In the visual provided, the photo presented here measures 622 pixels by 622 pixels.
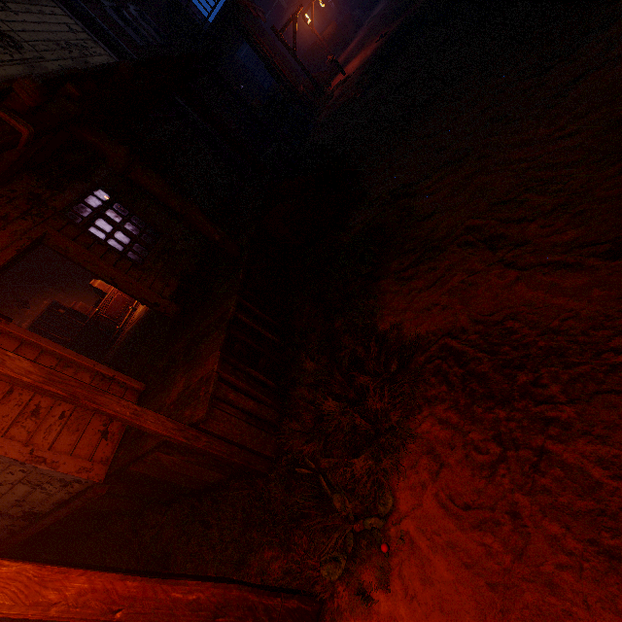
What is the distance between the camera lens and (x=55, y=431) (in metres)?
3.49

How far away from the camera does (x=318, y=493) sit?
2643 mm

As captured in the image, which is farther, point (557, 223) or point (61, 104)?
point (61, 104)

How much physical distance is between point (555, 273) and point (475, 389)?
1045 mm

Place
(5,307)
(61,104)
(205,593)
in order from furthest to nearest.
(5,307) → (61,104) → (205,593)

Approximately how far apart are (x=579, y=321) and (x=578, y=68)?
3255 millimetres

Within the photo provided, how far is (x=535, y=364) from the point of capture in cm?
205

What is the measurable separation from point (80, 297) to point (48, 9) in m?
9.05

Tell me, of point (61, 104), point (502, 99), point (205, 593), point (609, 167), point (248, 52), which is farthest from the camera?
point (248, 52)

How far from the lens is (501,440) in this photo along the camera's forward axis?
6.41 feet

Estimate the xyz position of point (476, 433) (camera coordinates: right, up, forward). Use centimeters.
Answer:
(110, -81, 206)

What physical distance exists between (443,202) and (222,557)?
173 inches

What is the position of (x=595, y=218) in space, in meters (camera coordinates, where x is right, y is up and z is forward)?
(2.12, 0.69, 2.32)

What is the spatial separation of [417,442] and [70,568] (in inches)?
81.9

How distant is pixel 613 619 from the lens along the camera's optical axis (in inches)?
51.5

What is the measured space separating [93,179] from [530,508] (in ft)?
25.0

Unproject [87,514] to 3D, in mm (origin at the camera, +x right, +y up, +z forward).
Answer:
(-3387, -3092, 4723)

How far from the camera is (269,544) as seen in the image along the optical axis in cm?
253

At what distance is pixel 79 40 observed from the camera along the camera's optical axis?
26.1 ft

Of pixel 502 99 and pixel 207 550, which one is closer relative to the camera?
pixel 207 550

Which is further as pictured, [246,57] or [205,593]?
[246,57]

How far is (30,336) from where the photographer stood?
3.68 metres

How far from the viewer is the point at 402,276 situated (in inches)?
137
